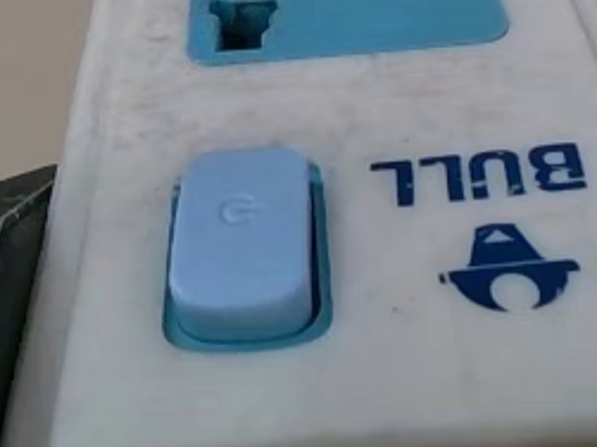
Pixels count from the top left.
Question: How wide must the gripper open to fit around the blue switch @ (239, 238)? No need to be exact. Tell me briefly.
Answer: Approximately 1 cm.

